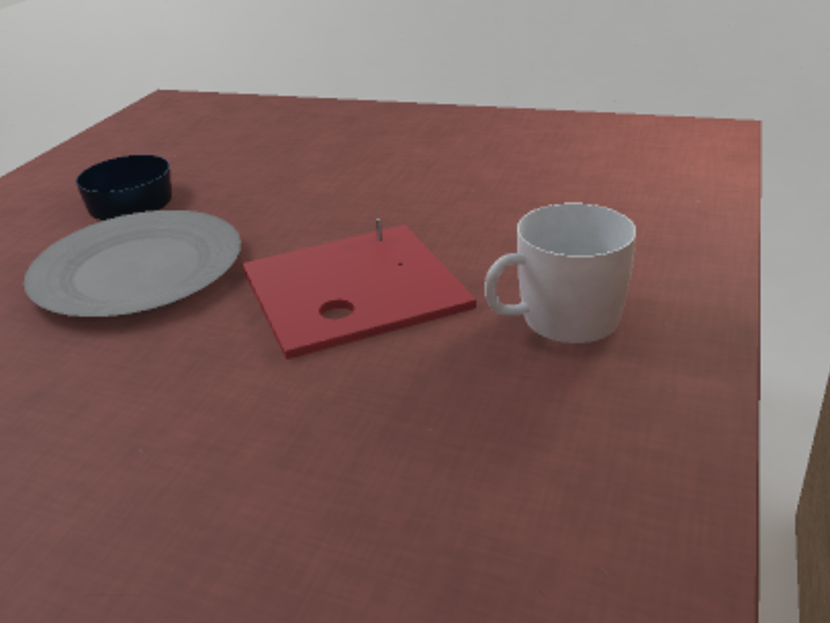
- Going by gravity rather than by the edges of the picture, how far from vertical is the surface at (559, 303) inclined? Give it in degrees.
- About 5°.
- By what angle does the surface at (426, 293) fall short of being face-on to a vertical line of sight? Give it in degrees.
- About 0°.
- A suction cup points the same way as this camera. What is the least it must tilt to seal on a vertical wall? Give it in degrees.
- About 33°.
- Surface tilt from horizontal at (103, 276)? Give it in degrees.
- About 0°.
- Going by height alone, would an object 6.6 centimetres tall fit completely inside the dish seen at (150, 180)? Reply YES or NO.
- NO.
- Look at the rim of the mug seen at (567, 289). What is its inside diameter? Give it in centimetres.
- About 9.4 centimetres.
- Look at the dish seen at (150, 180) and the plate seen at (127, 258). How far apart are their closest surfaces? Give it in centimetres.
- About 1.8 centimetres.
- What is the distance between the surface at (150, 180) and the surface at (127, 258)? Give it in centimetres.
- About 20.6 centimetres.
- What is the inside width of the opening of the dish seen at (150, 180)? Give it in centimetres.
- About 11.3 centimetres.
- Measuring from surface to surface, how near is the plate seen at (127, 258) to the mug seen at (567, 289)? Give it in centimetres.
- About 27.5 centimetres.
